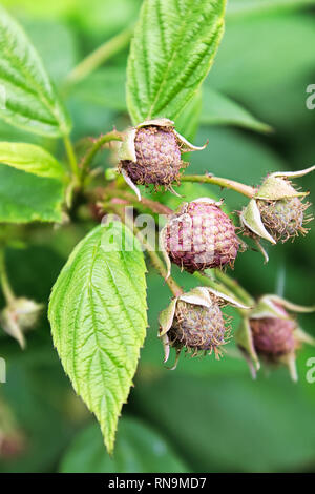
How far is the green leaf at (102,321) from where the picture was taken (cm)? Don't use digits.
Answer: Eighteen centimetres
How far is the small bud at (195,323) from me, looking through this camera (cm)? Don't use digits.
Answer: Eighteen centimetres
camera to the unripe raspberry at (152,155) distance pls
Measure in cm. Don't use digits.
Answer: Seventeen centimetres
How far back from the lens is the thorny stem at (150,253) (cm)? Don't use digits.
Answer: Nineteen centimetres
What's the depth to the raspberry stem at (222,183) (cm)? Don't use digits.
Answer: Nineteen centimetres
Give the depth of the hairy raspberry at (201,237) relative to the camera. Measure in cm. Don't use digits.
Answer: Seventeen centimetres
please estimate depth for pixel (255,199)
Measure in cm. Don't use digits.
Answer: Eighteen centimetres
